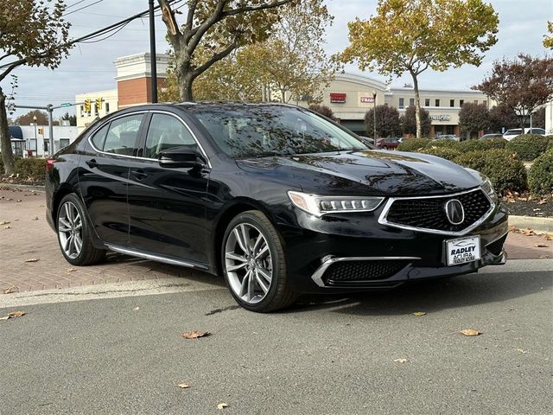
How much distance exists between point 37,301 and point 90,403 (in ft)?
8.32

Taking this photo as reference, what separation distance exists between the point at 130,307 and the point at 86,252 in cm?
170

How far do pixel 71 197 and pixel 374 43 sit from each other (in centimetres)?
2630

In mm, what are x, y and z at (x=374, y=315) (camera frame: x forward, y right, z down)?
(4555, 727, 798)

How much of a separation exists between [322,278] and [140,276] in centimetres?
262

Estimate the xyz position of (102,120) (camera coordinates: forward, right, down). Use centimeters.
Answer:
(672, -191, -95)

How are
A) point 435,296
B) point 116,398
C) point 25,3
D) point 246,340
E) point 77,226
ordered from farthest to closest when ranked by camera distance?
point 25,3, point 77,226, point 435,296, point 246,340, point 116,398

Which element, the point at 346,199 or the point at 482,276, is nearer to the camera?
the point at 346,199

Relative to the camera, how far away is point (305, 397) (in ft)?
10.5

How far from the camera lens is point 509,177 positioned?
394 inches

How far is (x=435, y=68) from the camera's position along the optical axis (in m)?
31.2

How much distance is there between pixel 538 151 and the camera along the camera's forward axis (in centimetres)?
2280

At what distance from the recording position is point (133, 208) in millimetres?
5656

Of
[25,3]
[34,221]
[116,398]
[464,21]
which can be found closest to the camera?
[116,398]

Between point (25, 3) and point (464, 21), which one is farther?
point (464, 21)

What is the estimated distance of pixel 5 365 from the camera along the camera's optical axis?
391 cm

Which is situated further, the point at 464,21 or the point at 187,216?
the point at 464,21

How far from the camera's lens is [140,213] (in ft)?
18.3

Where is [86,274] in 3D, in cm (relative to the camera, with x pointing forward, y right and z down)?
(639, -198, 70)

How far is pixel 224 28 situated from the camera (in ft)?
47.9

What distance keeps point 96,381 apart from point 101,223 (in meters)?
2.83

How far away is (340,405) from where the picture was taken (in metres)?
3.08

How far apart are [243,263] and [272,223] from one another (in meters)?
0.51
